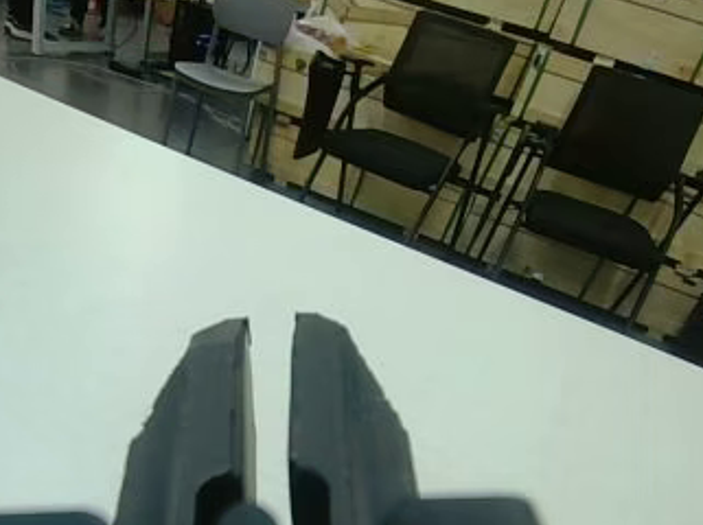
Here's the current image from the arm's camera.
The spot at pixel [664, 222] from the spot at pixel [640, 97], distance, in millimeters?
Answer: 449 mm
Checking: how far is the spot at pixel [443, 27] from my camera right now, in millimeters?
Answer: 2564 mm
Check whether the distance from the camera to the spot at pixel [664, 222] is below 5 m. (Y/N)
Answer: Y
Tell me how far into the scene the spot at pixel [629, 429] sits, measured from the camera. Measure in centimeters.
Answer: 47.1 cm
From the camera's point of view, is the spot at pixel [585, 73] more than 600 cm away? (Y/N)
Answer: N
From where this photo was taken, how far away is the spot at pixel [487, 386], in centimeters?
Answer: 46.4 cm
